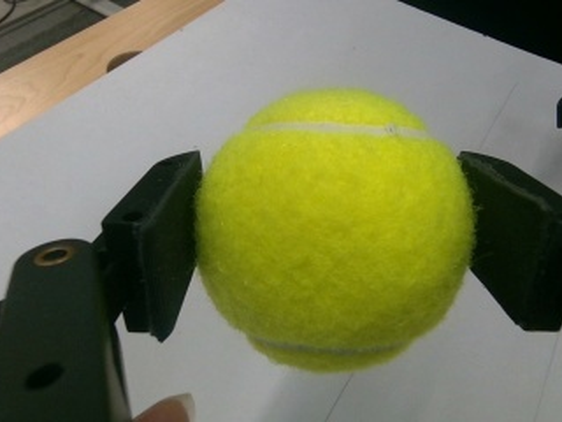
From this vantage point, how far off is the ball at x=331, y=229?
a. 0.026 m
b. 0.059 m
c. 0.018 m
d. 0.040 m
b

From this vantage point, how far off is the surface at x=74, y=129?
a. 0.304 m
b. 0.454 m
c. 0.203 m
a

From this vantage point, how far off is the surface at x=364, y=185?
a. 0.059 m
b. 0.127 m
a

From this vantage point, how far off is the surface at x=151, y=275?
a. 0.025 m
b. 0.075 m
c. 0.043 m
b

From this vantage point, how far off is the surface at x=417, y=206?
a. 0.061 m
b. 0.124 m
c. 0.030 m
a

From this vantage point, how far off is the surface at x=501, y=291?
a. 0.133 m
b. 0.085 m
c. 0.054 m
b

